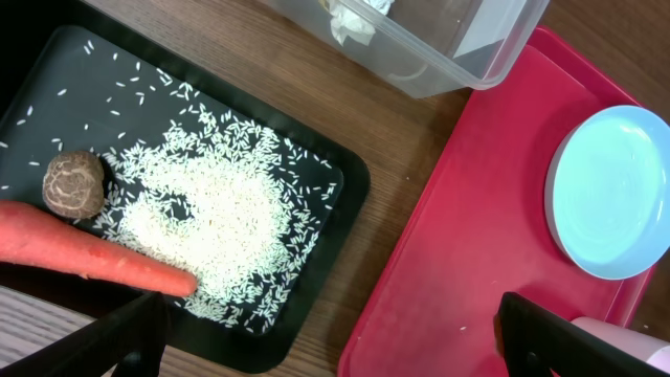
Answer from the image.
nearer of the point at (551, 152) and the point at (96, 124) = the point at (96, 124)
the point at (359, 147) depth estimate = 31 centimeters
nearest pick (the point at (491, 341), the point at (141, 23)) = the point at (141, 23)
